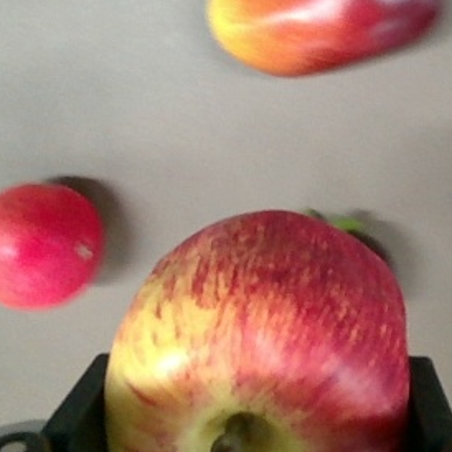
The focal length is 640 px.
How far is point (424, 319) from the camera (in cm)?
39.6
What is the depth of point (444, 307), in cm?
39.2
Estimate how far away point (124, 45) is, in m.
0.388
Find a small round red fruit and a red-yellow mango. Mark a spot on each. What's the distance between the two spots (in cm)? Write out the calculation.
Small round red fruit: at (32, 243), depth ≈ 35.9 cm
Red-yellow mango: at (325, 5), depth ≈ 30.8 cm
Offset across the image ≈ 20.3 cm
Depth offset = 35.9 − 30.8 = 5.1 cm
Distance = √(offset across the image² + depth offset²) = √(20.3² + 5.1²) = 20.9 cm
